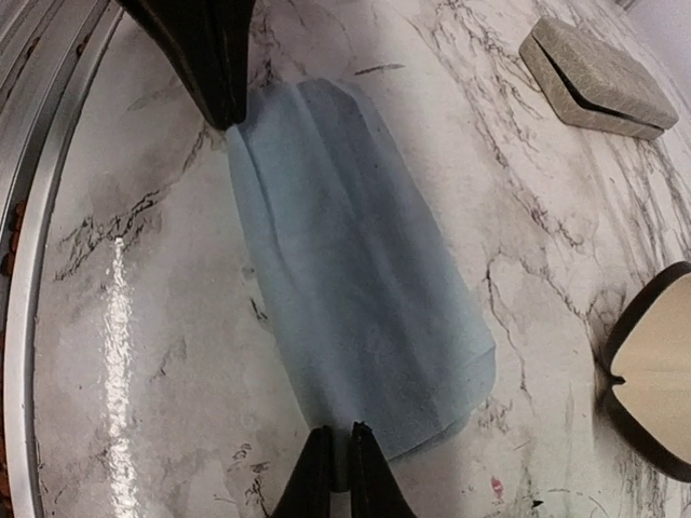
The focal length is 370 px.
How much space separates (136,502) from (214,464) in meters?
0.026

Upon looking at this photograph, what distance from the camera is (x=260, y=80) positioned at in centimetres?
13.3

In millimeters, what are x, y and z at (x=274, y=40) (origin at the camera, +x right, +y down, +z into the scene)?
(-27, -94, 143)

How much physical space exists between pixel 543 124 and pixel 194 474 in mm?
225

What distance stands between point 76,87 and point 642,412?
268 mm

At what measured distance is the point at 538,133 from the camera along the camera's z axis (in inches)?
6.83

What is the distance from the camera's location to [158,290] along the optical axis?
0.322ft

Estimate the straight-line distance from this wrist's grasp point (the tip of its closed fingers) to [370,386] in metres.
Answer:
0.019

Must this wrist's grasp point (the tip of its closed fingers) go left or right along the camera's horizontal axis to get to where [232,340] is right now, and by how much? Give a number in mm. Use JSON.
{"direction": "left", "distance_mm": 30}

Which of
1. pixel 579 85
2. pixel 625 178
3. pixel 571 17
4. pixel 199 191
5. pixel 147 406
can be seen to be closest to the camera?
pixel 147 406

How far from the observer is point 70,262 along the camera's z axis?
92 mm

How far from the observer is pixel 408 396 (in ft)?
0.349

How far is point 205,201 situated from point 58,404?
76mm

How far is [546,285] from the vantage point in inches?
5.47

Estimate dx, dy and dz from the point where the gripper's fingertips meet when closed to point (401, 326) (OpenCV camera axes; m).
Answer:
(0.019, -0.030, 0.019)

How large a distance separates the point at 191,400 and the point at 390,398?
57 millimetres

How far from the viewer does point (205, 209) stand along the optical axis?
110mm

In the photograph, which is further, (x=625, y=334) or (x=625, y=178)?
(x=625, y=178)

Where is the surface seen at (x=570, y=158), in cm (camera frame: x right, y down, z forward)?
(13.1, -5.5, 17.6)

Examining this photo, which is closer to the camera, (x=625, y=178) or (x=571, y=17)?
(x=625, y=178)

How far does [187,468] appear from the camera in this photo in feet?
0.276

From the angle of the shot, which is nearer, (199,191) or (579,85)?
(199,191)

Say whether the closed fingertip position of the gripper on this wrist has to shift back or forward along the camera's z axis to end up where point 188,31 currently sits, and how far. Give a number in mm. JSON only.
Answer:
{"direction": "back", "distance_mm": 18}

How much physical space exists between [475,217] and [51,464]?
16.7 cm

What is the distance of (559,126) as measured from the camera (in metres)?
0.184

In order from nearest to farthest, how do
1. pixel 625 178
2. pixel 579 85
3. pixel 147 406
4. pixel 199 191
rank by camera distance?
pixel 147 406
pixel 199 191
pixel 579 85
pixel 625 178

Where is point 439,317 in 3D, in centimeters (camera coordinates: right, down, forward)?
(3.4, 2.0, 11.8)
